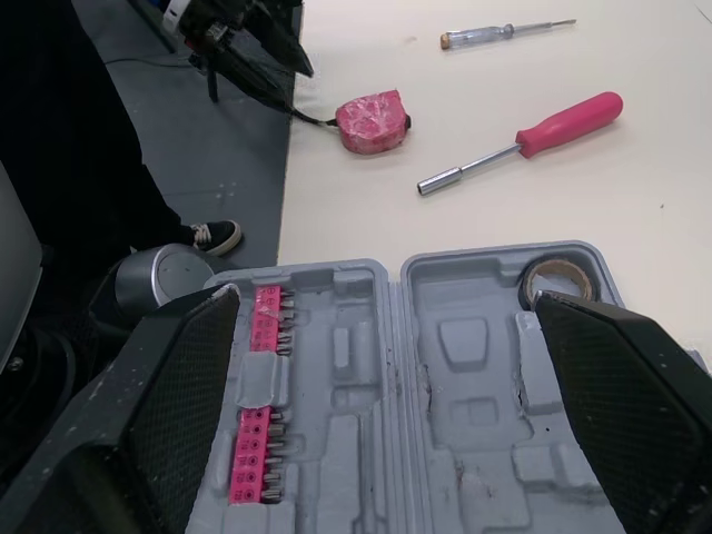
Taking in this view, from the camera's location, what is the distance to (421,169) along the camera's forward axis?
13.48 inches

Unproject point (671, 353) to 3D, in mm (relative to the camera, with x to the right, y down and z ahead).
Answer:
(48, 13, 66)

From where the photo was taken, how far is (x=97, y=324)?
31.6cm

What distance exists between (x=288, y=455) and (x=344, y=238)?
15.0 cm

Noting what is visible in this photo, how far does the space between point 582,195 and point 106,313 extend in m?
0.369

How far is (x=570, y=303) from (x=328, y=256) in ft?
0.745

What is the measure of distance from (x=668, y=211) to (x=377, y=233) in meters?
0.195

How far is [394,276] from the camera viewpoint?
0.949 feet

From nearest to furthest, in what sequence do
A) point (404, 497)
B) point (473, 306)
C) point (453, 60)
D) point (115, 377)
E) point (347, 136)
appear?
point (115, 377) < point (404, 497) < point (473, 306) < point (347, 136) < point (453, 60)

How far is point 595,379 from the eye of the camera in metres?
0.078

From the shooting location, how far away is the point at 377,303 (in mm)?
258

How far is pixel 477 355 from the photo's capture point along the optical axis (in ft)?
0.801

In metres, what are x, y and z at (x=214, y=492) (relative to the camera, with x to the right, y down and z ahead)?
(-0.072, 0.110, 0.215)

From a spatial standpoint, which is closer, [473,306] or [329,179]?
[473,306]

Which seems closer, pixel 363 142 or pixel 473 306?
pixel 473 306

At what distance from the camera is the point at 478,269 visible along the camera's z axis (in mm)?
273

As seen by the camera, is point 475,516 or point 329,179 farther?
point 329,179

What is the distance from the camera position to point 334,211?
1.083ft

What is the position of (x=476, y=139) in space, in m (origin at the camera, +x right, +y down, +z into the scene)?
(0.096, -0.106, 0.351)

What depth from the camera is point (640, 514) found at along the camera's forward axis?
67mm

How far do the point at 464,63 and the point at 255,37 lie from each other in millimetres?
194

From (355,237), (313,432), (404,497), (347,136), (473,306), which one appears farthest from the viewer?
(347,136)

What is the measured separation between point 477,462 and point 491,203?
7.01 inches
